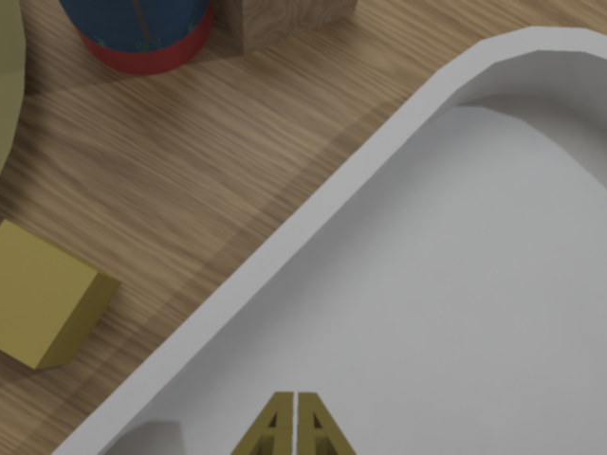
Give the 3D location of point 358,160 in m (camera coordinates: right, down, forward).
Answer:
(0.015, -0.018, 0.150)

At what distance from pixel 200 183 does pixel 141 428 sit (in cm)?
7.6

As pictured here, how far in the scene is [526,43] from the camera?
0.162m

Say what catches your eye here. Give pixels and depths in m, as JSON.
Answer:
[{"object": "cube", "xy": [30, 298], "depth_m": 0.141}]

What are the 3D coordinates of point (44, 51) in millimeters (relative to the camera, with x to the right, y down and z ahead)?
(-86, -58, 183)

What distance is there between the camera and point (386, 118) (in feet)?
0.623

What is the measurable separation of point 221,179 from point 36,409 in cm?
8.8

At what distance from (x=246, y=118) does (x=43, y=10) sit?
0.077 m

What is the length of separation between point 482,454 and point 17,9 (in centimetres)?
19.6

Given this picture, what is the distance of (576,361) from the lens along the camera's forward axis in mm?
177

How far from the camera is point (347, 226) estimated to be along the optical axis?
178mm

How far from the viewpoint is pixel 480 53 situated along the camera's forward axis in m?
0.160

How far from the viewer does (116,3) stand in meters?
0.144

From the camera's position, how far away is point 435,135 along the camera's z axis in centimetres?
18.7

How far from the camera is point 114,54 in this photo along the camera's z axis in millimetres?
172
